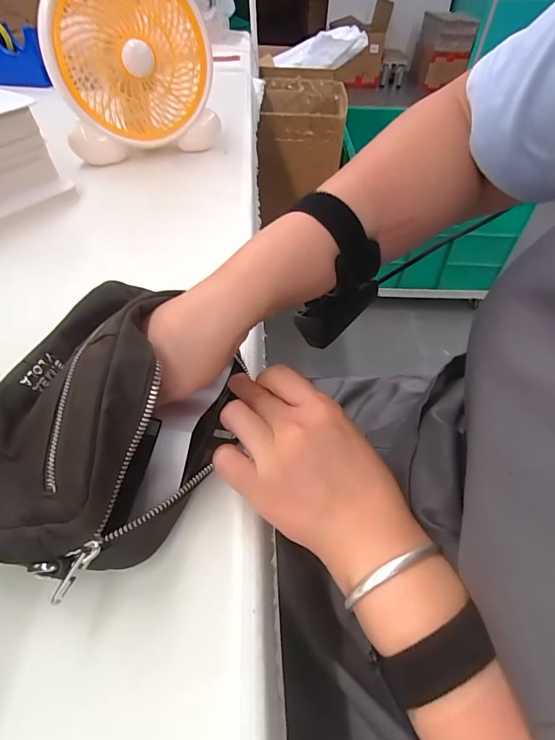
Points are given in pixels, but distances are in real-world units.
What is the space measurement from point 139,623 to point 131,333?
0.154 metres

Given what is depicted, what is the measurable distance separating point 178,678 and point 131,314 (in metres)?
0.185

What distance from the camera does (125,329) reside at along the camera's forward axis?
211 millimetres

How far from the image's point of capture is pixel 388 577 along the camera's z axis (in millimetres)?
207

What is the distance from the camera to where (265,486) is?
0.738 ft

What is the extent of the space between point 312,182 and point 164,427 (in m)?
1.334

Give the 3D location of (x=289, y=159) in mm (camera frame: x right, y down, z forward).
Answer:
(41, -679, 1243)

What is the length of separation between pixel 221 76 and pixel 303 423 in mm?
1136

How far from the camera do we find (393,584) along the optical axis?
0.205m

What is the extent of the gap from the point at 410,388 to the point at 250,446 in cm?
31.1

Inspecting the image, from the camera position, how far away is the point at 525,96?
212 millimetres

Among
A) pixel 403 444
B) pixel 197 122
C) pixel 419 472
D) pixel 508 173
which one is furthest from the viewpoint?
pixel 197 122

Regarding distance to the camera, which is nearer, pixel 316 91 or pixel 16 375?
pixel 16 375

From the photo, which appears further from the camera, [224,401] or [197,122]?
[197,122]

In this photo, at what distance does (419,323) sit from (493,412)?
1.374 metres

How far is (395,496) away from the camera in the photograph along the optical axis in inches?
9.13

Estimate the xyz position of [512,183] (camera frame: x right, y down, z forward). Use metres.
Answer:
(0.151, -0.120, 0.249)

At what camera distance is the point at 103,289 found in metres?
0.304

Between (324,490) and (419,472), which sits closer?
(324,490)

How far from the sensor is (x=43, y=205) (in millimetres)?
475

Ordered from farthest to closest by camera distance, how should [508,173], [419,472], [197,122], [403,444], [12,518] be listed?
[197,122], [403,444], [419,472], [508,173], [12,518]

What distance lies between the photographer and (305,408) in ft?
0.789

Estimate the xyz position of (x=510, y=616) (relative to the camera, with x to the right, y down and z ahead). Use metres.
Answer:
(0.088, 0.093, 0.155)
